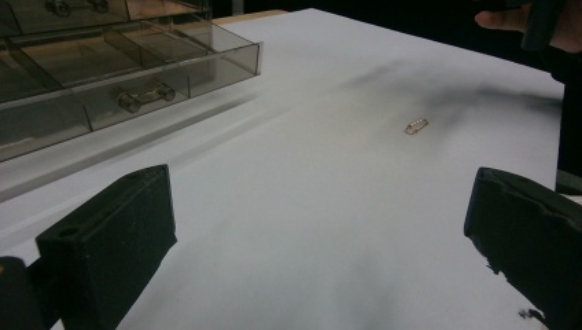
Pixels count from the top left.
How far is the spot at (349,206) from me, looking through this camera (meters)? 0.20
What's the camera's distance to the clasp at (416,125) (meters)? 0.30
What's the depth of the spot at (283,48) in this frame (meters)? 0.45
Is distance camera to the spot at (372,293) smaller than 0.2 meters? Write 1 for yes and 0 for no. 1
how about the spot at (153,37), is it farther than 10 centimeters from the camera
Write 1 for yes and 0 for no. 1
